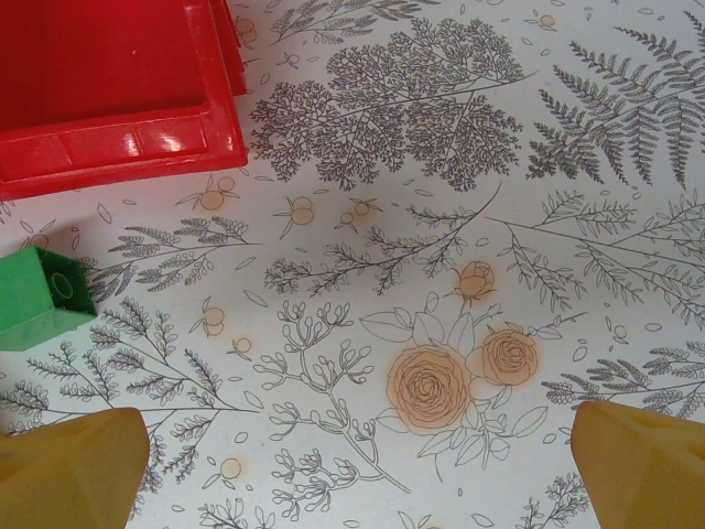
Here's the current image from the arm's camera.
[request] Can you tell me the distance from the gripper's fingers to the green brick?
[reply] 16.1 centimetres.
